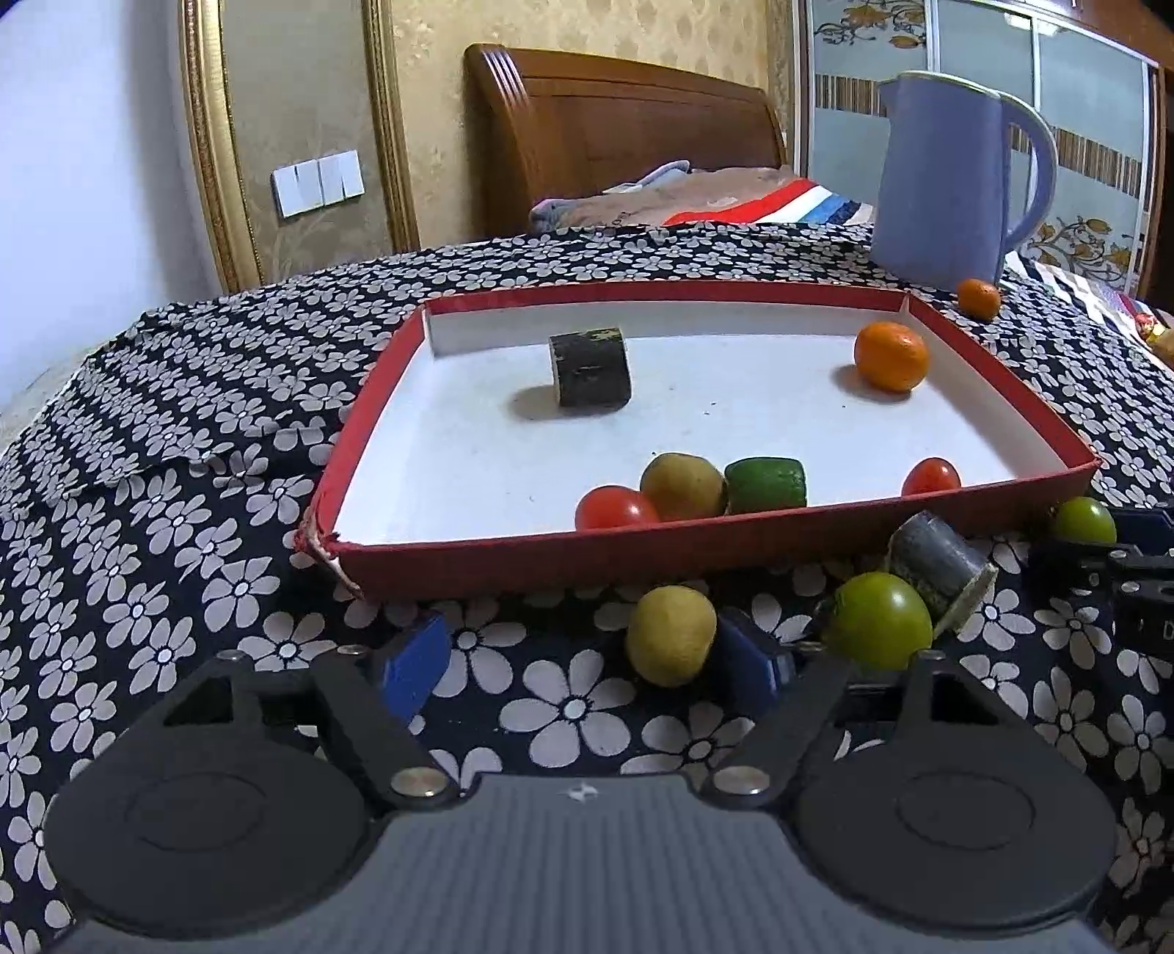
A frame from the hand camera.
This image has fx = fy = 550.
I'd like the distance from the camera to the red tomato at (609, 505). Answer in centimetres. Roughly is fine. 17 centimetres
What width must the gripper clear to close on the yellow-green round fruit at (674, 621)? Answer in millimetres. 23 millimetres
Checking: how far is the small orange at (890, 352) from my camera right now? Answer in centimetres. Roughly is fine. 25 centimetres
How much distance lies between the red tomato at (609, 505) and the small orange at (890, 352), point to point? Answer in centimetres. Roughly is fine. 19 centimetres
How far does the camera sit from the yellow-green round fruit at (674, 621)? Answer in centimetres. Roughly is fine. 14 centimetres
